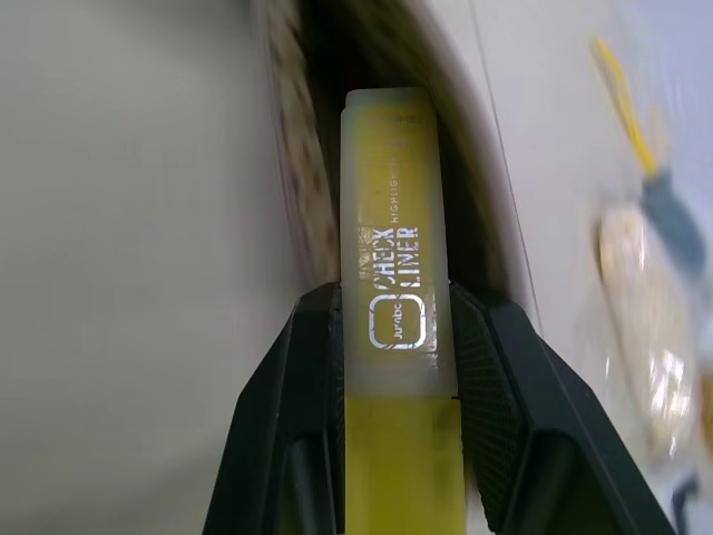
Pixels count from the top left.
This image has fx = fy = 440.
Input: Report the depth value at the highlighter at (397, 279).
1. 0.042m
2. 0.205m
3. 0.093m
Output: 3
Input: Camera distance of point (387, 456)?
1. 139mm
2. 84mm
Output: 2
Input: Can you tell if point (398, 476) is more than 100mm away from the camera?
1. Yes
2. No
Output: 2
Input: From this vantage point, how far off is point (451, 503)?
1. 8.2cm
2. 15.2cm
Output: 1
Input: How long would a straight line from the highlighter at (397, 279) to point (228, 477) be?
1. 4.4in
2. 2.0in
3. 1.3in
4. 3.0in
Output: 2
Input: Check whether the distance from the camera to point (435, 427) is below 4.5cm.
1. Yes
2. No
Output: 2
